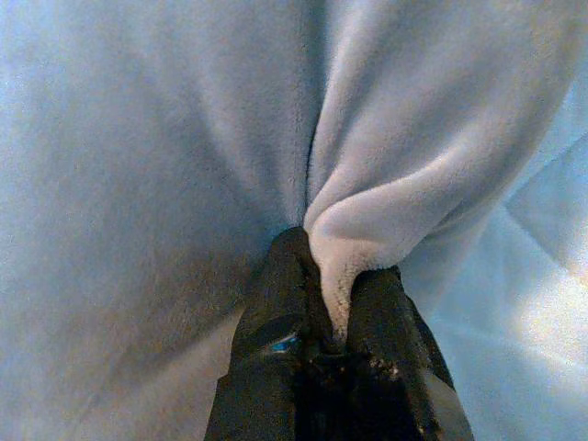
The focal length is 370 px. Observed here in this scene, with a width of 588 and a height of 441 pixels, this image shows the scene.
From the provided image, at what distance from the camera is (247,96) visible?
7.8 centimetres

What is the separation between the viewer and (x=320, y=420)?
60 millimetres

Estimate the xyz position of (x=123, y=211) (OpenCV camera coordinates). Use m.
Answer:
(-0.036, -0.001, 0.079)

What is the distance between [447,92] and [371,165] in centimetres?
1.9

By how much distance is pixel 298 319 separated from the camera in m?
0.063

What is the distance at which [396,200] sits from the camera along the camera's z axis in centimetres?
7.3

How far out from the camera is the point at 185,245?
0.085 meters

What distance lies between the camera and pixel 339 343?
66mm

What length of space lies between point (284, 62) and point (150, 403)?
7.9 centimetres

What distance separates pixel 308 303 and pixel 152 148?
0.046 meters

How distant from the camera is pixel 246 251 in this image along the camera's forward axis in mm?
91

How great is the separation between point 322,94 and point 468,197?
3.6cm

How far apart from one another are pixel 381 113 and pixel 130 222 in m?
0.057

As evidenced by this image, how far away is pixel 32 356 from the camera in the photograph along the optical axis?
0.079m

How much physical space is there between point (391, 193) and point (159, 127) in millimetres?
50

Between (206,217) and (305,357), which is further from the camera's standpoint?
(206,217)

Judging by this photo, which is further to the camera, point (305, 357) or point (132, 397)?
point (132, 397)

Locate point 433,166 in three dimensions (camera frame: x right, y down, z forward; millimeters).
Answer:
(27, -10, 73)

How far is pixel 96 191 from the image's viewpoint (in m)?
0.077

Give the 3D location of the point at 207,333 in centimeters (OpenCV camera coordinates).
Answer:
(-2.1, 2.7, 8.8)
